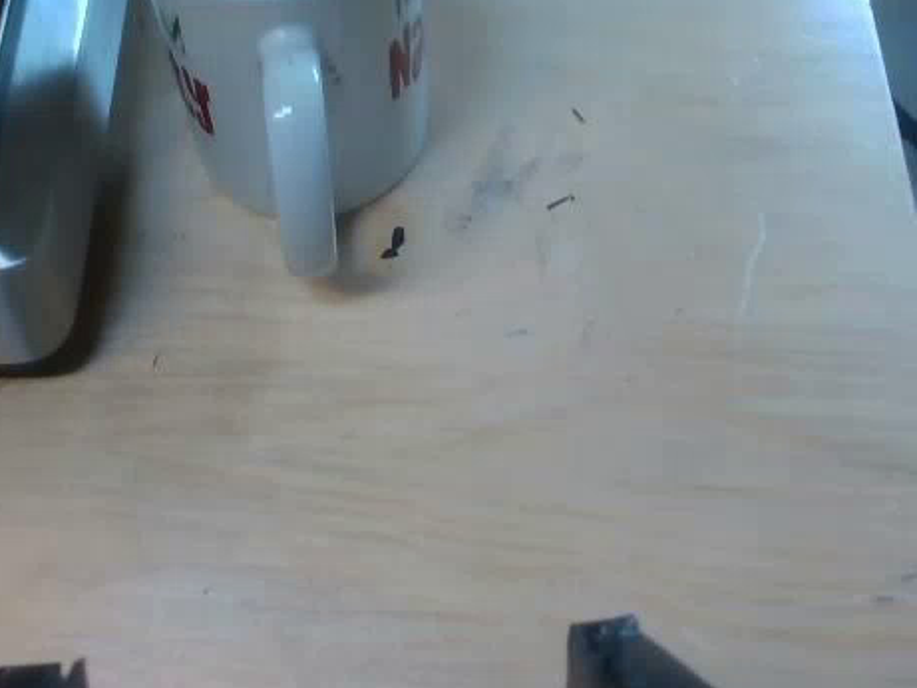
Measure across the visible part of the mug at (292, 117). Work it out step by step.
Actual span: about 7.7 cm
Edge pixels: (189, 117), (424, 117)
Apparent span = 424 - 189 = 235 px
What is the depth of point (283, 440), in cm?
37.5
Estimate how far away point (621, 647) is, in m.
0.117
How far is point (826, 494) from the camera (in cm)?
34.9
